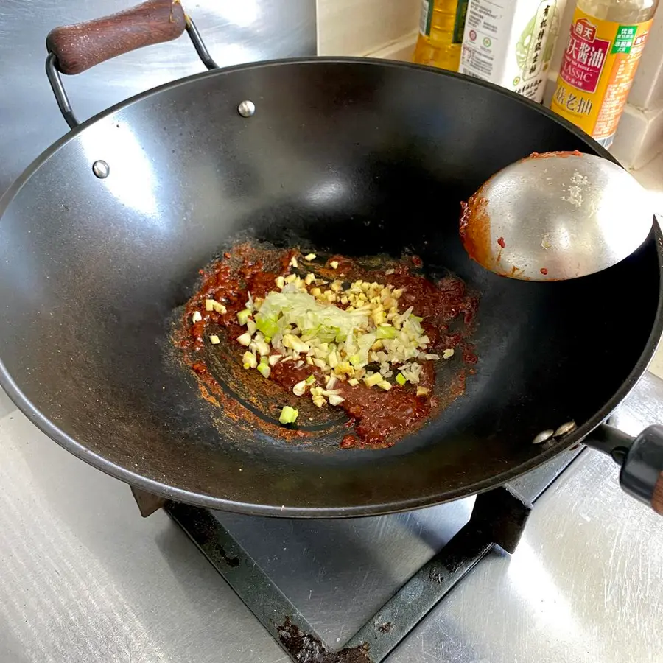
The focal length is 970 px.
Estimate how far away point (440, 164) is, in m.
0.692
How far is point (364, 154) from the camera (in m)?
0.710
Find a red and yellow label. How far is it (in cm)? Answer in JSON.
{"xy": [597, 73], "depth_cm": 69.3}
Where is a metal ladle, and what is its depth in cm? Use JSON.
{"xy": [556, 218], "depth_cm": 54.5}
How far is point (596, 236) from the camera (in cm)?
54.0
